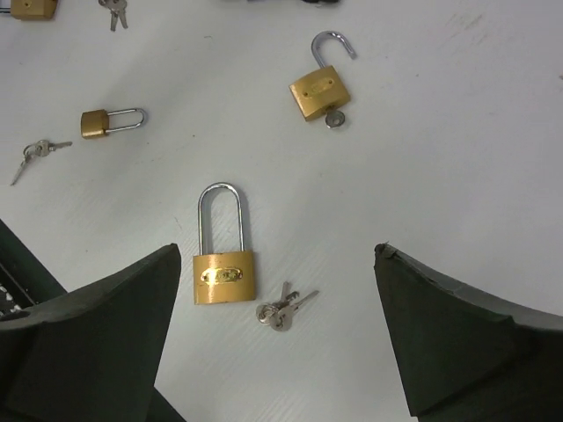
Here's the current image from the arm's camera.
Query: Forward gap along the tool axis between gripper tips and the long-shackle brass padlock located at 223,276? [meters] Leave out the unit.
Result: 0.069
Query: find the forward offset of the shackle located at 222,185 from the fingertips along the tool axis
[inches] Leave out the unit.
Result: 6.1
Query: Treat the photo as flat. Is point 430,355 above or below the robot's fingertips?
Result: below
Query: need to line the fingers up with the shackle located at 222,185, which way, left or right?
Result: left
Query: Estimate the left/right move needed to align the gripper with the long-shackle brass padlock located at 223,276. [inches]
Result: left 2.0
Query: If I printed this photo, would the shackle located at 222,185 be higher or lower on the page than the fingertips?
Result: higher
